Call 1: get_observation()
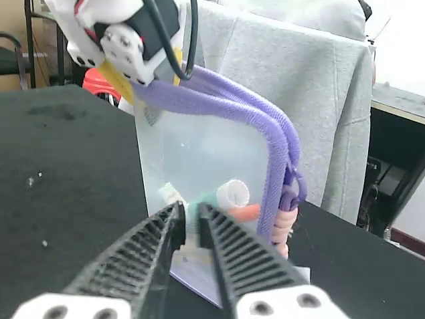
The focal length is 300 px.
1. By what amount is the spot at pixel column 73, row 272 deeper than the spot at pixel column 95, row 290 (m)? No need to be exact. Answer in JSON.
{"estimate_m": 0.20}
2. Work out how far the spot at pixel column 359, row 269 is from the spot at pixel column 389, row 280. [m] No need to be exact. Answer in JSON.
{"estimate_m": 0.03}
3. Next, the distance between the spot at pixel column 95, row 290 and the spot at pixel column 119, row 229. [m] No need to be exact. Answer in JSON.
{"estimate_m": 0.27}
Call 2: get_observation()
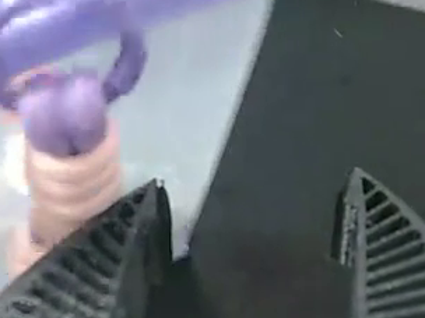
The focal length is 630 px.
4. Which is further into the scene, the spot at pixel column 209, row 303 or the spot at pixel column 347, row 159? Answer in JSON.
{"estimate": "spot at pixel column 347, row 159"}
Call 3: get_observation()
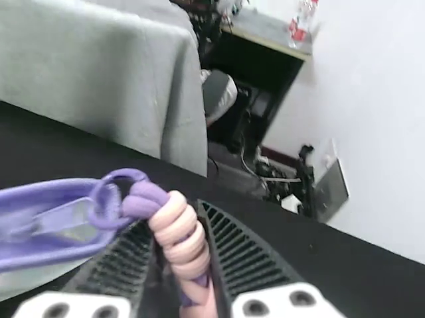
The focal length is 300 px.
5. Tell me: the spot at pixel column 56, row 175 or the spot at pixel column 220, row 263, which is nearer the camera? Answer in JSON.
{"estimate": "spot at pixel column 220, row 263"}
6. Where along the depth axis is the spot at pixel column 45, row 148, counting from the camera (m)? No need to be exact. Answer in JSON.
{"estimate_m": 0.42}
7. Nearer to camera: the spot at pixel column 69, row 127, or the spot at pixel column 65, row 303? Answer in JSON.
{"estimate": "spot at pixel column 65, row 303"}
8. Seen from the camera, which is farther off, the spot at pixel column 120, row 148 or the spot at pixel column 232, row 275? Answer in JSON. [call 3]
{"estimate": "spot at pixel column 120, row 148"}
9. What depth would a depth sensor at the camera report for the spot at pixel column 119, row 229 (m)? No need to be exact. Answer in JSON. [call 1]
{"estimate_m": 0.34}
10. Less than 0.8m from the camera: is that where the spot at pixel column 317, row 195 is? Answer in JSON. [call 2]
{"estimate": true}
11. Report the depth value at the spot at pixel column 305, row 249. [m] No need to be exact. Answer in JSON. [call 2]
{"estimate_m": 0.30}
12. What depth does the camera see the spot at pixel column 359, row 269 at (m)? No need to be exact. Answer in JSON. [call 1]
{"estimate_m": 0.36}
